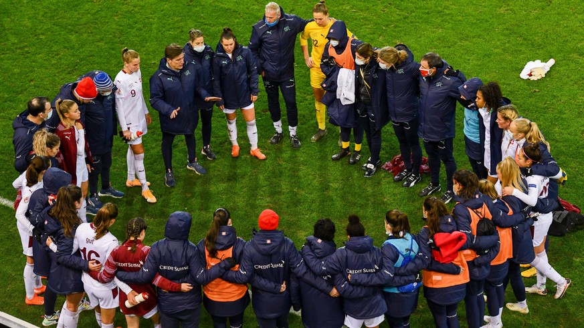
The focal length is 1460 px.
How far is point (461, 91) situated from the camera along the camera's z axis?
59.8 ft

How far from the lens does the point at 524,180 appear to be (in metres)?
15.8

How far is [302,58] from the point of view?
1057 inches

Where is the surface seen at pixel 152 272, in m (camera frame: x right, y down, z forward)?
(-1.34, 1.04, 14.00)

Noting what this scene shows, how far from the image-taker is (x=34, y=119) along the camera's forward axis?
685 inches

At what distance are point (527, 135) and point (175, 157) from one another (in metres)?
7.53

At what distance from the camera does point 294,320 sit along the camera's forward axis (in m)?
16.5

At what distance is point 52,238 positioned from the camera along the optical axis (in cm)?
1493

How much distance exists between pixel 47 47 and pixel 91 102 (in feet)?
30.1

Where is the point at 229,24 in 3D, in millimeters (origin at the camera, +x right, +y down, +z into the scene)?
(-1195, -2684, 27969)

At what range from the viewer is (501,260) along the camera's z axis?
50.0 feet

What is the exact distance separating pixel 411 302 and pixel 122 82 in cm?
614

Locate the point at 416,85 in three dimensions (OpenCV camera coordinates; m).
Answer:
(1.67, -1.06, 19.61)

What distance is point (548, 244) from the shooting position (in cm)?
1687

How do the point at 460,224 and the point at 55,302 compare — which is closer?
the point at 460,224

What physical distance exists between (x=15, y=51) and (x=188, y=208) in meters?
8.15

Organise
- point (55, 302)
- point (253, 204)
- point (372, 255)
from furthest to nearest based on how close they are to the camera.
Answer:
point (253, 204)
point (55, 302)
point (372, 255)

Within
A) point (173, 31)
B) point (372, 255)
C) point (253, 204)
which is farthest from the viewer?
point (173, 31)

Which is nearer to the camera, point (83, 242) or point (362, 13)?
point (83, 242)

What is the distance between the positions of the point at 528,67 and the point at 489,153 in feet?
23.4

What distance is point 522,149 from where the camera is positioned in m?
16.2

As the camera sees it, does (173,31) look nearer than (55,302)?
No

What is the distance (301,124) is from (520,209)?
884 centimetres
